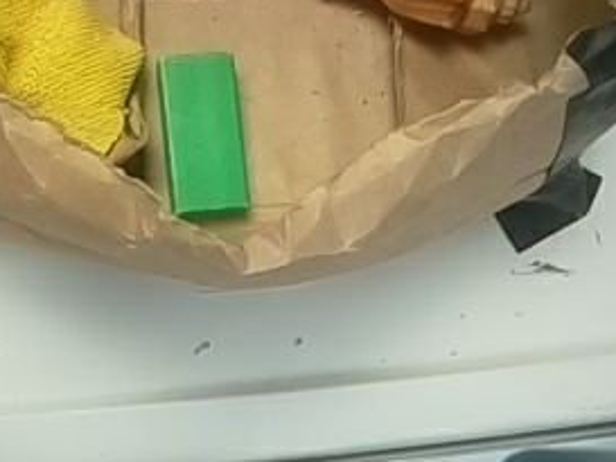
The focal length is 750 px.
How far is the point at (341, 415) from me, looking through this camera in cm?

28.2 centimeters

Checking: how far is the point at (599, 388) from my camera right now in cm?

29.9 centimeters

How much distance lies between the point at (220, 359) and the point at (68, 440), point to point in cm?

6.4 centimeters

